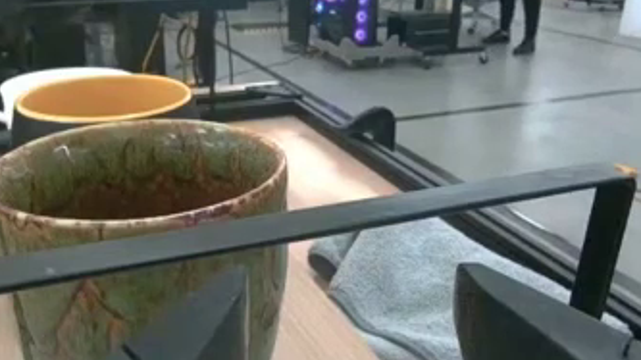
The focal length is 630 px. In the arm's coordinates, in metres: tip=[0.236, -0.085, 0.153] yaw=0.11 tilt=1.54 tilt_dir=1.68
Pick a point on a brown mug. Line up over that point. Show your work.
Brown mug: at (112, 181)
Where the gripper would land: below the image
Error right in the image ≈ -0.081 m
Error up in the image ≈ 0.138 m
Image right, in the arm's axes = (cos(yaw), sin(yaw)) = (cos(0.11), sin(0.11)) = (0.994, 0.110)
Image up, in the arm's axes = (-sin(yaw), cos(yaw)) = (-0.110, 0.994)
Move = error right × image right + error up × image up = -0.081 × (0.994, 0.110) + 0.138 × (-0.110, 0.994) = (-0.096, 0.128) m
Goal = tip + move = (0.236, -0.085) + (-0.096, 0.128) = (0.140, 0.043) m
Distance to move = √((-0.096)² + 0.128²) = 0.160 m
Lined up to begin with (within 0.02 m)? 0.160 ≥ 0.02, so no
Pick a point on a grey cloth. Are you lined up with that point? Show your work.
Grey cloth: at (387, 264)
Where the gripper would land: below the image
Error right in the image ≈ 0.063 m
Error up in the image ≈ 0.281 m
Image right, in the arm's axes = (cos(yaw), sin(yaw)) = (cos(0.11), sin(0.11)) = (0.994, 0.110)
Image up, in the arm's axes = (-sin(yaw), cos(yaw)) = (-0.110, 0.994)
Move = error right × image right + error up × image up = 0.063 × (0.994, 0.110) + 0.281 × (-0.110, 0.994) = (0.032, 0.286) m
Goal = tip + move = (0.236, -0.085) + (0.032, 0.286) = (0.268, 0.201) m
Distance to move = √(0.032² + 0.286²) = 0.288 m
Lined up (within 0.02 m)? 0.288 ≥ 0.02, so no
